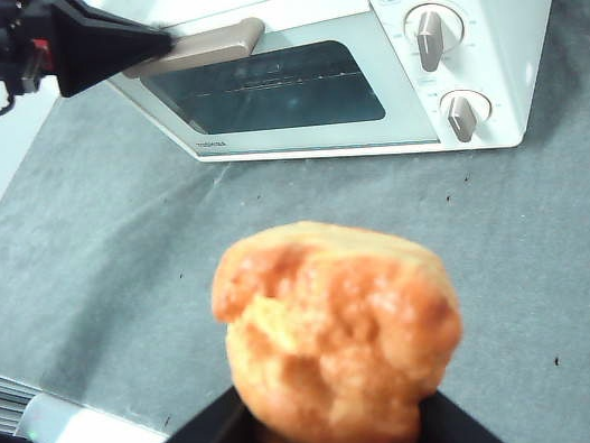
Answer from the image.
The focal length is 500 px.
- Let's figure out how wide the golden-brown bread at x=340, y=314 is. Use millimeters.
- About 46 millimeters.
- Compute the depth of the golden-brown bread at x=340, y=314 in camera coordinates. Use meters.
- About 0.09 meters.
